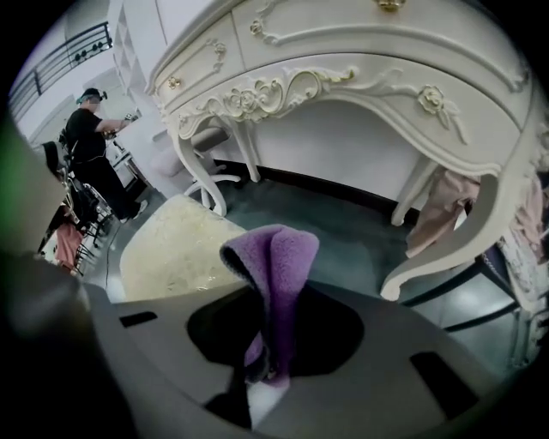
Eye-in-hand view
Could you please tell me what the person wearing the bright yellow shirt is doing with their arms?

The shirt is black; their arms are held forward.

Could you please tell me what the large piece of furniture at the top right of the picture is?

It is an ornate white table with drawers and carved floral decoration.

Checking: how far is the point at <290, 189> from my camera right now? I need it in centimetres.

87.2

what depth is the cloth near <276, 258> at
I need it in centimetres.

9.2

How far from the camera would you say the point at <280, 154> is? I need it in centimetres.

75.7

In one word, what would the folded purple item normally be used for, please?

Cleaning

